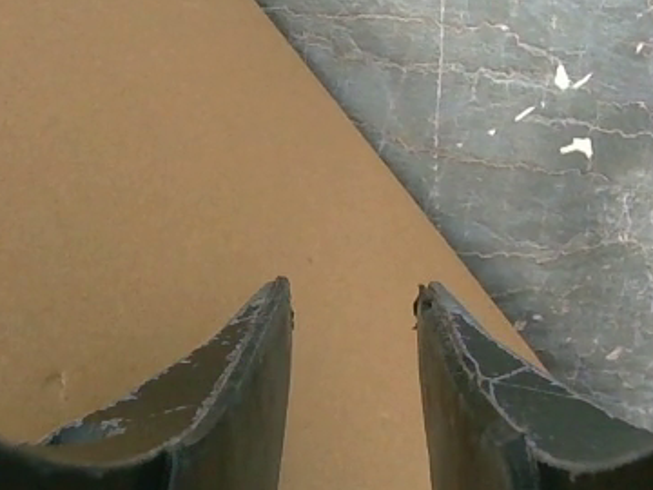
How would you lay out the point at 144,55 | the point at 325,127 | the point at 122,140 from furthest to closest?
1. the point at 325,127
2. the point at 144,55
3. the point at 122,140

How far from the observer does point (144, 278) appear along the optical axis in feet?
0.531

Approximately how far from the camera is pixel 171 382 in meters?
0.094

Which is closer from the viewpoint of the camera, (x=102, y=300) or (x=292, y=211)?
(x=102, y=300)

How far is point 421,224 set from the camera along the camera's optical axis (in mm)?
260

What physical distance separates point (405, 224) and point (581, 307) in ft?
0.246

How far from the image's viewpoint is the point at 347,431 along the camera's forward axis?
0.584 feet

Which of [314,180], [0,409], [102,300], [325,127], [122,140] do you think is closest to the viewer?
[0,409]

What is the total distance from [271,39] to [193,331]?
0.131 m

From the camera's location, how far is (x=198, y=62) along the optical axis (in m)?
0.215

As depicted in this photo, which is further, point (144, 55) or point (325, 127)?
point (325, 127)

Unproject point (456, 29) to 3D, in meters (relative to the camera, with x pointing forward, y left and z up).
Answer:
(0.245, -0.046, 0.076)

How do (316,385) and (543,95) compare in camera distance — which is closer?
(316,385)

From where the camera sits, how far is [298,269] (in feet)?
0.654

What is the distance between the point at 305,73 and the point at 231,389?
0.606 ft

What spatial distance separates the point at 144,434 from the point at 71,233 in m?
0.088

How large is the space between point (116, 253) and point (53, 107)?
3.7 cm

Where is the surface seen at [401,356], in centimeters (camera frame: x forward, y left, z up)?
(20.7, -2.2, -3.2)

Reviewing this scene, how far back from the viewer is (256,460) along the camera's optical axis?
96 millimetres

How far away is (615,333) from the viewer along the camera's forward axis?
26.1cm

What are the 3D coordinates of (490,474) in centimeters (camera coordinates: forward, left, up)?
(6.7, -1.6, -2.2)

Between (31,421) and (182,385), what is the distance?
4.7 cm

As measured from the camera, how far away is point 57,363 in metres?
0.136
